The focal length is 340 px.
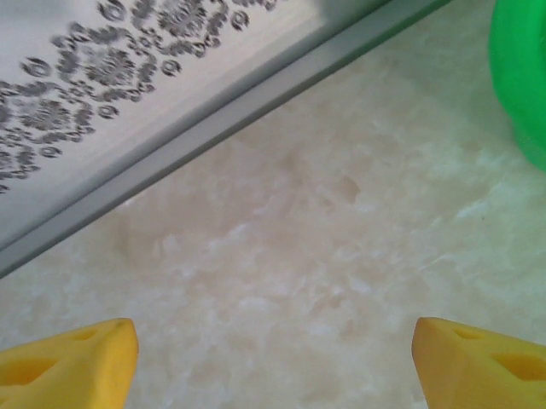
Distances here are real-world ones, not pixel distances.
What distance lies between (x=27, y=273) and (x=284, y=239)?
24.5 centimetres

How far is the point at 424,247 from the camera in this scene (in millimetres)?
207

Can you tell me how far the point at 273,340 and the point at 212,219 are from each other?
0.319 ft

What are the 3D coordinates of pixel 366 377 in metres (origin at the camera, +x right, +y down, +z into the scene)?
(0.057, 0.104, 0.204)

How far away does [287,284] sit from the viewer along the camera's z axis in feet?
0.750

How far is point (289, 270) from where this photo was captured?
23.0cm

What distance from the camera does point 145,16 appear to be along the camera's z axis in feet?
0.655

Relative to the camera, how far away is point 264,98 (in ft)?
0.873

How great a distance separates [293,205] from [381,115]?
0.286 ft

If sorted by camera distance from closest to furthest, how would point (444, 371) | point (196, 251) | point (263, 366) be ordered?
point (444, 371) → point (263, 366) → point (196, 251)

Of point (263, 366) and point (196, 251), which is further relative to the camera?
point (196, 251)

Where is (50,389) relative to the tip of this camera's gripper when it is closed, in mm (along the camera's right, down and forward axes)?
(-40, -3, -34)

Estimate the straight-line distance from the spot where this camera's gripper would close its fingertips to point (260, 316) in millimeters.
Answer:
143

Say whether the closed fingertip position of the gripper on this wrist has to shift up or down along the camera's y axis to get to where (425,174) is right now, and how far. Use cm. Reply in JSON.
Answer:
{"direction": "up", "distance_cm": 5.7}

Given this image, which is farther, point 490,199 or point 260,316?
point 260,316

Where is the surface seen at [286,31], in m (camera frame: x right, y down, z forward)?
(0.010, -0.133, 0.250)

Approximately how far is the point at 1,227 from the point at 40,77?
0.619 feet

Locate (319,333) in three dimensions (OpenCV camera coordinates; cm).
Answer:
(3.0, 8.1, 21.7)

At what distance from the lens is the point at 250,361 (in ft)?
0.745

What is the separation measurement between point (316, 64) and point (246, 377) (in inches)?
9.12

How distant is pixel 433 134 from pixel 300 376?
0.588 feet

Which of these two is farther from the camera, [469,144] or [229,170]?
[229,170]

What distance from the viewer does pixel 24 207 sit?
306 mm

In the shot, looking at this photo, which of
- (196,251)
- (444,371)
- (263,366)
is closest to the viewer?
(444,371)

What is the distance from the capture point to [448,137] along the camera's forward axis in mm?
214

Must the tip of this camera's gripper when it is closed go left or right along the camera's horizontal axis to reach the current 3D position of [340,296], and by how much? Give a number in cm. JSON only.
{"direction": "right", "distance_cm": 4.3}

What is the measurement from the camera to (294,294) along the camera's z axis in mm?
226
